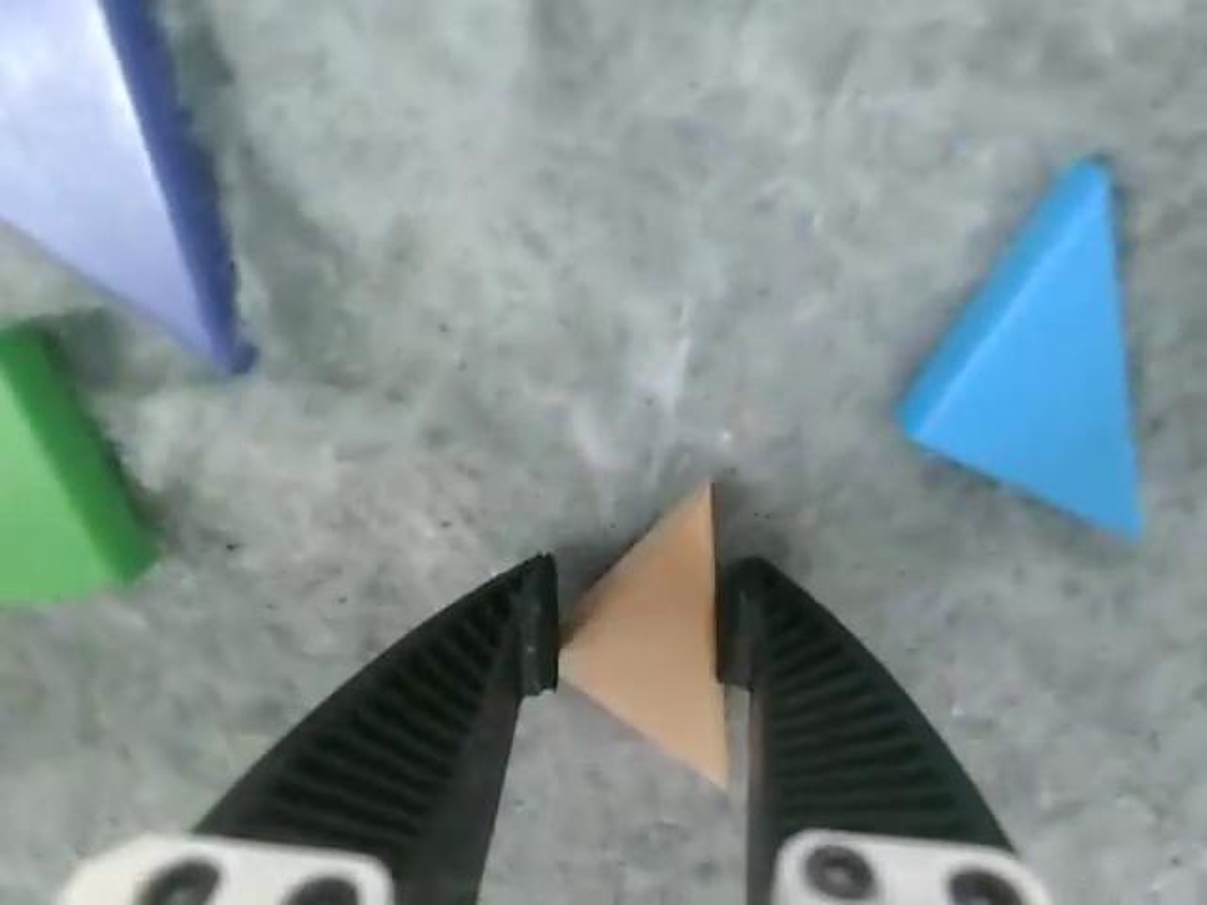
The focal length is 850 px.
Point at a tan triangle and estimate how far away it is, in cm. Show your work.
Pixel: (649, 651)
Opposite edges: (561, 643), (715, 634)
Size in the image = √((715 − 561)² + (643 − 634)²) = 154 px
Actual size ≈ 2.3 cm
Distance from the camera = focal length × actual size ÷ size in the image = 850 × 2.3 ÷ 154 = 12.7 cm
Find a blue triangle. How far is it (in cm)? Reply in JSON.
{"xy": [1045, 370], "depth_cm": 10.6}
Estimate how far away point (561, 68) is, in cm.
9.4
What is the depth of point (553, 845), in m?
0.151
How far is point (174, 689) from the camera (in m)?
0.135
